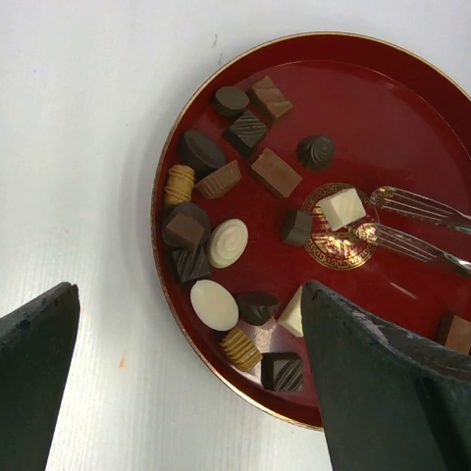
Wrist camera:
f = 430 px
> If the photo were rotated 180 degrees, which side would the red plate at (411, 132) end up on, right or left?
left
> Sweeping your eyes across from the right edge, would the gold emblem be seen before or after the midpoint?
before
